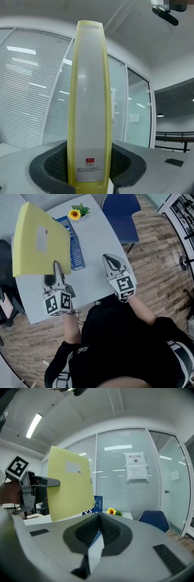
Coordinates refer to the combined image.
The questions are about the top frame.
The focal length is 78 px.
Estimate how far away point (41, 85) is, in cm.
79.8
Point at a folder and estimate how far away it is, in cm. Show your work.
Position in the image: (87, 124)
Endpoints: (68, 123), (112, 123)
Size in the image = 112 - 68 = 44 px
Actual size ≈ 3.9 cm
Distance from the camera = focal length · actual size / size in the image = 78 · 3.9 / 44 = 6.9 cm
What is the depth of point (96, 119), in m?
0.067
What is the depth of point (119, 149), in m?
0.061
